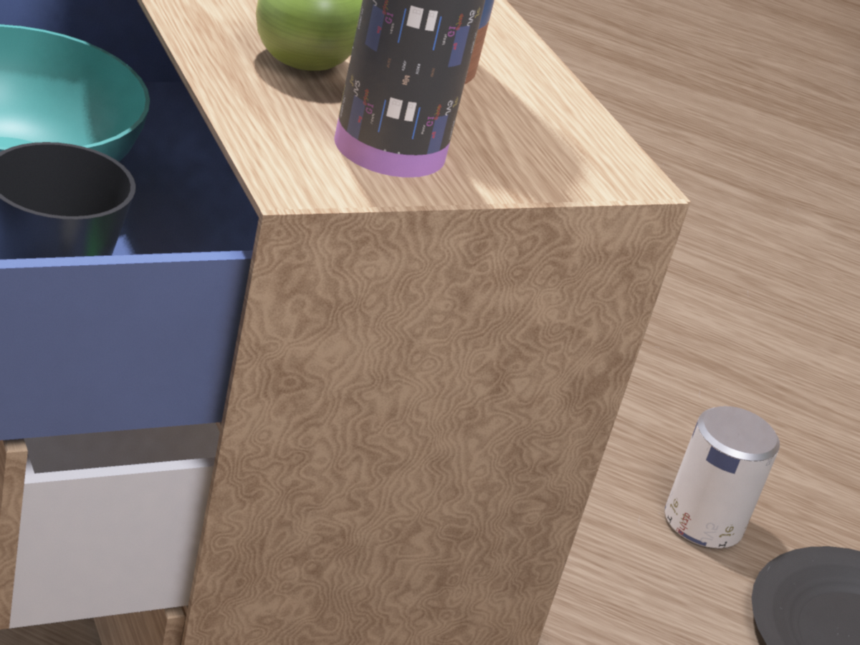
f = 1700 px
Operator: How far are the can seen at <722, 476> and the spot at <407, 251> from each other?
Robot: 58.1 centimeters
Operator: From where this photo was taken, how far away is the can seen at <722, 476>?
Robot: 146.3 centimeters
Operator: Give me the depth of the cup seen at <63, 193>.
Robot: 109.8 centimeters
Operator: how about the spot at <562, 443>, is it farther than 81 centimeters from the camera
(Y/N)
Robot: Y
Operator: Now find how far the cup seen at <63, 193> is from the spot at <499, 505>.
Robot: 35.3 centimeters
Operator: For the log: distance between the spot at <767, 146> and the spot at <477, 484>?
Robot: 123.2 centimeters
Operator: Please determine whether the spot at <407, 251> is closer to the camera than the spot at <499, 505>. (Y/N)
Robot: Y
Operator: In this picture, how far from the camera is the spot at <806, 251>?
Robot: 201.3 centimeters
